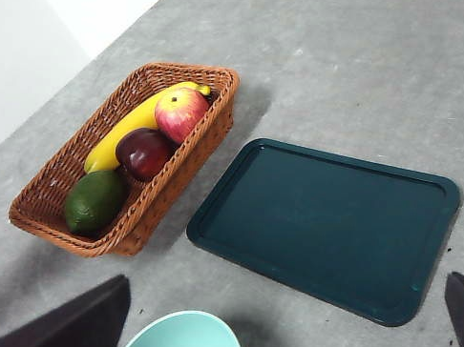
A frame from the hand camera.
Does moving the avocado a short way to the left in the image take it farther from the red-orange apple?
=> Yes
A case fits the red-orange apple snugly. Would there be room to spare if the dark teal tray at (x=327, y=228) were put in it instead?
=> No
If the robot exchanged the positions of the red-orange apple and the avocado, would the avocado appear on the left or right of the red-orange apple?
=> Right
